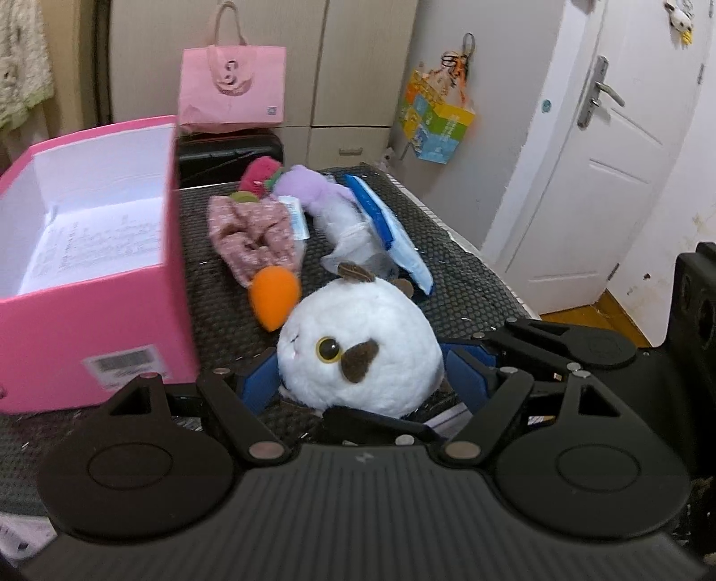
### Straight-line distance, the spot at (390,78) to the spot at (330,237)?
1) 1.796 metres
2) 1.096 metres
2

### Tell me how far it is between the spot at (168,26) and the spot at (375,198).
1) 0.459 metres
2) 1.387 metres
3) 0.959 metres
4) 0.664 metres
3

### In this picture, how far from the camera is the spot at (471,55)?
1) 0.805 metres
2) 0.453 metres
1

